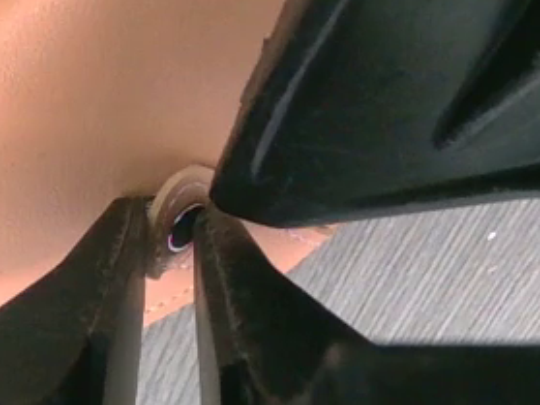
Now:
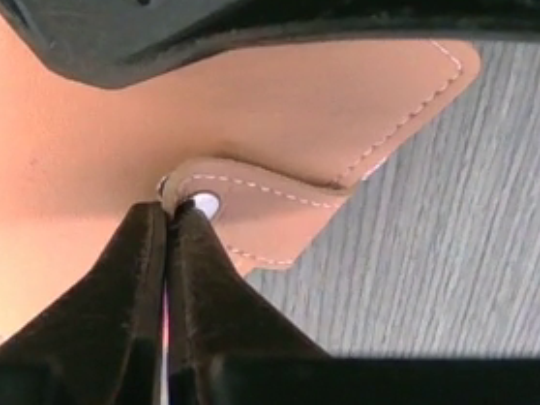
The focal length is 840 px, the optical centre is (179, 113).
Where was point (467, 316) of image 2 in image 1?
hidden
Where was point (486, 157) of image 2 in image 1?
[382, 234]
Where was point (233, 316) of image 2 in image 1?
on the gripper
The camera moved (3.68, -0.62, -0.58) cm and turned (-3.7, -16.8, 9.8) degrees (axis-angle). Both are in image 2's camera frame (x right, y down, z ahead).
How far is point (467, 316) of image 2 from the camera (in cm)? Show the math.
Match in image 1: hidden, so can't triangulate
Depth by eye ≈ 20.1 cm
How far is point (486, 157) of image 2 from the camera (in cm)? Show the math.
Match in image 1: (382, 234)
Lens distortion: small
Without the rotation = (382, 234) rotated by (3.7, 16.8, -9.8) degrees = (684, 127)
Shift in x = 684 - 486 = 198 px
Pixels from centre = 684 - 179 = 505 px
Depth = (focal length · move right - pixels from centre · move ahead) / shift = (840 · 3.68 - 505 · (-0.58)) / 198 = (3091.2 - (-292.9)) / 198 = 3384.1 / 198 = 17.1 cm
